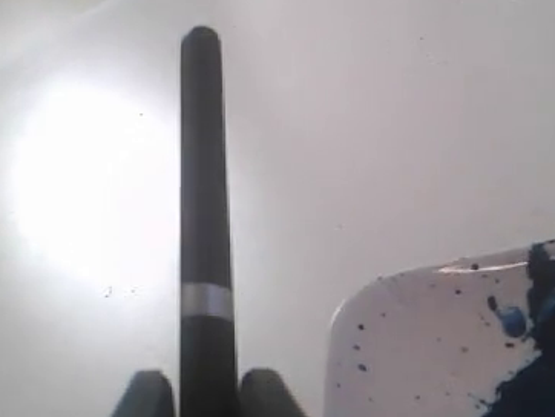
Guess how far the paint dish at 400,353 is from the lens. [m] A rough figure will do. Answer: Somewhere near 0.26 m.
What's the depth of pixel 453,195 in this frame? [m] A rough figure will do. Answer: It's roughly 0.36 m from the lens.
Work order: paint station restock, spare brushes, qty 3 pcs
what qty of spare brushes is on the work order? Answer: 3 pcs
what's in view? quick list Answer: black rod with silver band, paint-spattered white tray, white surface, gripper tips
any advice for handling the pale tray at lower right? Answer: keep it level, avoid touching the dark paint
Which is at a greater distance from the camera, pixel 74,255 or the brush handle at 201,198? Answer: That would be pixel 74,255.
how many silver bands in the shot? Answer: one
